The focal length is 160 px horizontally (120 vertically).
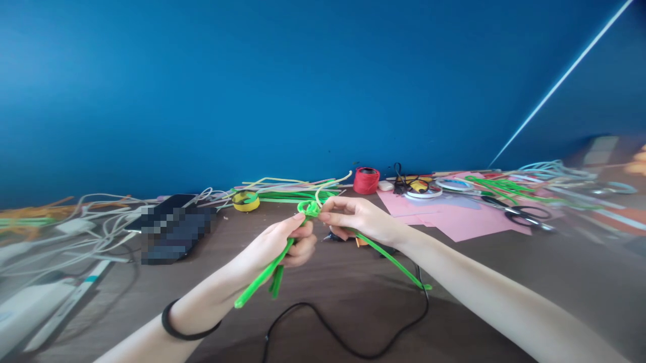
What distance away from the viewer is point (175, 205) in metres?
0.418

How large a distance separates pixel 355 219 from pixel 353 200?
0.036 meters

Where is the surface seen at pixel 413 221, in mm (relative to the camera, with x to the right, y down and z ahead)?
(218, 117, 365)

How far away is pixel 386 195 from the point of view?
46.5cm

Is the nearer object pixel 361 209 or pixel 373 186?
pixel 361 209

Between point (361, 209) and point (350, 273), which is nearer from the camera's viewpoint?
point (361, 209)

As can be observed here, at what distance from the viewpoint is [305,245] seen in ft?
0.590

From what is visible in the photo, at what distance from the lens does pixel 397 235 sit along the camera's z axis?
18.1 cm

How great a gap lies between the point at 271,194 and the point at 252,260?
1.070 feet

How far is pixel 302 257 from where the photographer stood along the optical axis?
180mm

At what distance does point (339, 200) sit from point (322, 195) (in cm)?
24.3

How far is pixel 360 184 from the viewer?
18.37 inches

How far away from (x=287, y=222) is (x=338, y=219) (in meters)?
0.060

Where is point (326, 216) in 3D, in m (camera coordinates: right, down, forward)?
(0.012, 0.054, 0.196)

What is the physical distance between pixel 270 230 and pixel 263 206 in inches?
10.73

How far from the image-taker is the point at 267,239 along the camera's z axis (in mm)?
170

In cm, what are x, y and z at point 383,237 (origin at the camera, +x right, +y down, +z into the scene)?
(7.5, 8.3, 18.3)

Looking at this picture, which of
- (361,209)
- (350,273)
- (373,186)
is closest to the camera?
(361,209)

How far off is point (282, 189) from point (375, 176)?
26.7 cm

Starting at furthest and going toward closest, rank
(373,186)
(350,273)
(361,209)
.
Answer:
(373,186)
(350,273)
(361,209)

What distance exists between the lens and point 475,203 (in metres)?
0.412

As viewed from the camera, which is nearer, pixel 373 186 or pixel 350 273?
pixel 350 273

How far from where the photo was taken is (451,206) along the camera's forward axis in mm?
408
